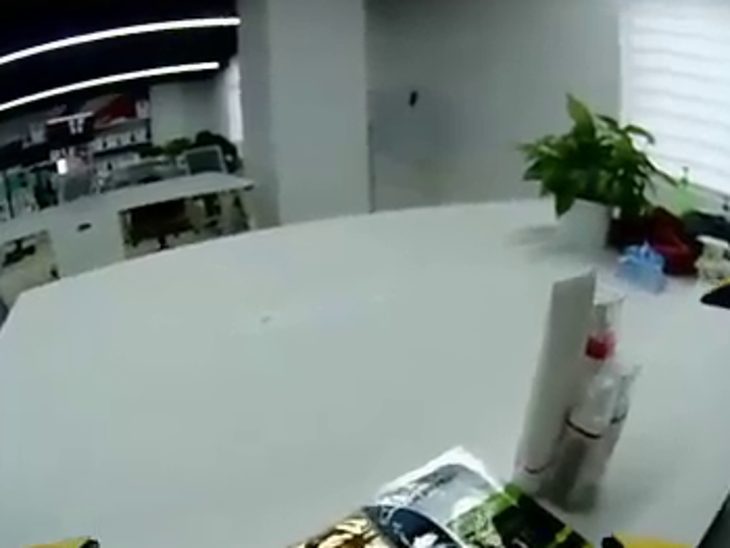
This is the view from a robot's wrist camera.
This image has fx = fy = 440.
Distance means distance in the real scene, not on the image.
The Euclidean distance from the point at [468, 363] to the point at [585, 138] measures 30.9 inches.
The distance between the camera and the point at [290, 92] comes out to 105.1 inches.
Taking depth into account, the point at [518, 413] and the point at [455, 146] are 113.7 inches apart.
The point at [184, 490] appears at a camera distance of 12.7 inches.
